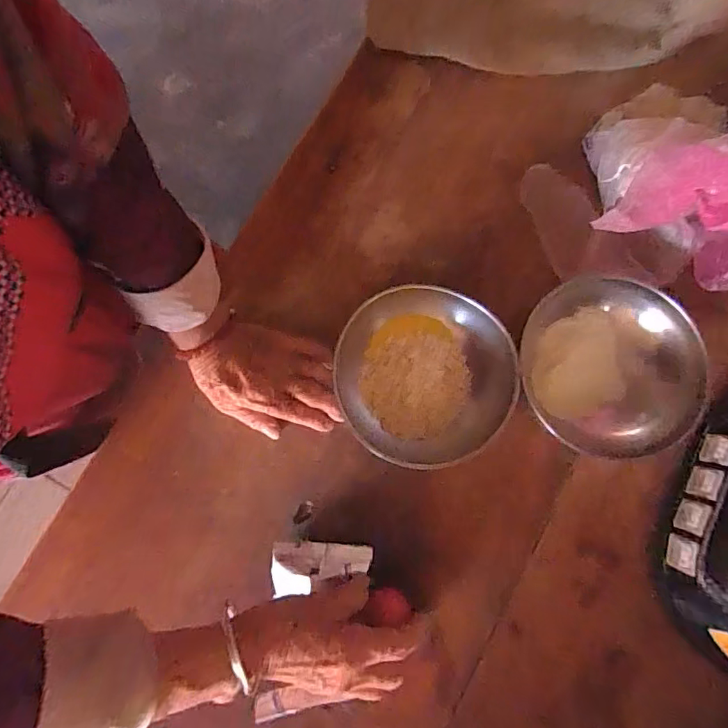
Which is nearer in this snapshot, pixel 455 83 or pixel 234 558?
pixel 234 558

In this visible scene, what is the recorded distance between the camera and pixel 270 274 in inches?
19.09

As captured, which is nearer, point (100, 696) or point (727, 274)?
point (100, 696)

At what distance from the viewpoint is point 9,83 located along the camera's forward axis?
7.27 inches

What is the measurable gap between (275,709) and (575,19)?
2.435ft

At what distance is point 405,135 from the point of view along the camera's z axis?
1.671 ft

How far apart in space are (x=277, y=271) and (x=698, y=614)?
0.479 meters

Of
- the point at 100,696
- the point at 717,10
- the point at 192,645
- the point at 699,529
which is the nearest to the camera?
the point at 100,696

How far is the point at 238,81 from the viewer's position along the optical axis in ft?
4.318

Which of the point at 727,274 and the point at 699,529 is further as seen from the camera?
the point at 699,529

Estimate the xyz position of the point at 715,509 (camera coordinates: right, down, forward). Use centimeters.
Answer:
(28.5, 11.6, 39.0)

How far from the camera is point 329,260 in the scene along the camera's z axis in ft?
1.598

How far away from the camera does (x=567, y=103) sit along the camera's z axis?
1.639 feet

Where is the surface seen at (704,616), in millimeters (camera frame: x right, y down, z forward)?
(278, 203, 400)

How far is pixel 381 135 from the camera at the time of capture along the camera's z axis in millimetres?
507

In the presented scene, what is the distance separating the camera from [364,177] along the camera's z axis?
500 mm

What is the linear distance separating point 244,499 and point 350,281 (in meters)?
0.234

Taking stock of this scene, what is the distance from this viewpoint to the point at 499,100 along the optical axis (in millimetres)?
514

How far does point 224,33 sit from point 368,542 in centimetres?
147.9

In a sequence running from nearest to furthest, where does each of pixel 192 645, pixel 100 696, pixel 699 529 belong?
1. pixel 100 696
2. pixel 192 645
3. pixel 699 529

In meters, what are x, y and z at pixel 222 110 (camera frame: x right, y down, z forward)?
(-0.406, -0.733, 1.308)

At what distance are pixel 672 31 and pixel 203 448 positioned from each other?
0.646 metres

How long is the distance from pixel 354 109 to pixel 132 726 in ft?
1.816
